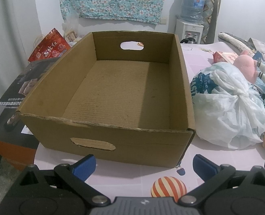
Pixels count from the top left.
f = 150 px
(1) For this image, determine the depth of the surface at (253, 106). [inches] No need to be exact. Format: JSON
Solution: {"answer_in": 9}
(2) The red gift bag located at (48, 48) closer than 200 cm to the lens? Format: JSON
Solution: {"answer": true}
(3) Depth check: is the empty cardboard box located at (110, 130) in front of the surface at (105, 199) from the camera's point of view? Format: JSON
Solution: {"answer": false}
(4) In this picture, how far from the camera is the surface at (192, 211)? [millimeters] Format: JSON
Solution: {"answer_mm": 46}
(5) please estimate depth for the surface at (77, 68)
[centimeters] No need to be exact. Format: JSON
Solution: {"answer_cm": 40}
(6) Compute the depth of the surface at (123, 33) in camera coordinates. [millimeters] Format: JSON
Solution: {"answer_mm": 447}
